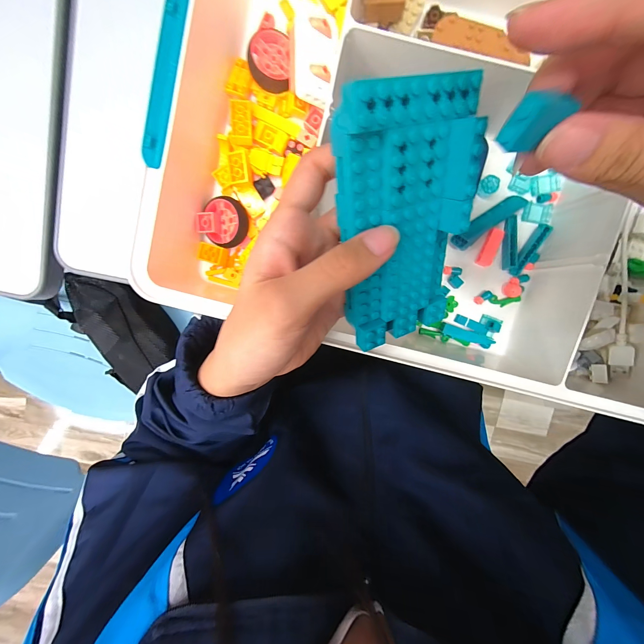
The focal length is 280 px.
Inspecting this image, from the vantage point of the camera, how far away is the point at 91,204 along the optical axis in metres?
0.288

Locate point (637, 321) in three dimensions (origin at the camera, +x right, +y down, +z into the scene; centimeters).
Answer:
(26.9, 0.0, 24.0)

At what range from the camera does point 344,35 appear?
17.7 centimetres

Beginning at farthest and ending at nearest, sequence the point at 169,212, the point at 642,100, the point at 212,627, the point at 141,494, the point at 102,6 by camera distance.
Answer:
the point at 102,6
the point at 141,494
the point at 169,212
the point at 212,627
the point at 642,100

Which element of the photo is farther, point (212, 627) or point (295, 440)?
point (295, 440)

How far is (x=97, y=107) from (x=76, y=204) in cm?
9.5

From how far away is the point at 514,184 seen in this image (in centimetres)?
24.5

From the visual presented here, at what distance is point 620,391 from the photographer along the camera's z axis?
23.9 centimetres

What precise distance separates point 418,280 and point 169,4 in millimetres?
250

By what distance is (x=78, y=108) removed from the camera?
0.259 m

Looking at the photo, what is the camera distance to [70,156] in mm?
262

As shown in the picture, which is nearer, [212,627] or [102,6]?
[212,627]

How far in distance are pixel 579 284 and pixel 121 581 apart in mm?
374

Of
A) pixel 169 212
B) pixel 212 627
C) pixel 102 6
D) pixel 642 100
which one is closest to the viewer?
pixel 642 100

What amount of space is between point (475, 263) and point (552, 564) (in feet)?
0.696

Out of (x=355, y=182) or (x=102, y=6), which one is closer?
(x=355, y=182)

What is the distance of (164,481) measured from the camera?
0.793ft

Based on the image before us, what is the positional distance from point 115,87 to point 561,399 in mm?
481

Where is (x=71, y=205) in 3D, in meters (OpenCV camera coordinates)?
(-0.241, -0.112, 0.271)

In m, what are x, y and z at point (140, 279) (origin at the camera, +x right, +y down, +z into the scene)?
(-0.126, -0.029, 0.195)

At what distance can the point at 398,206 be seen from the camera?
0.132 meters

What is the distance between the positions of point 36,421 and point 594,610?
135.2 cm

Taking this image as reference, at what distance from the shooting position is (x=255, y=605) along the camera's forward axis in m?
0.156
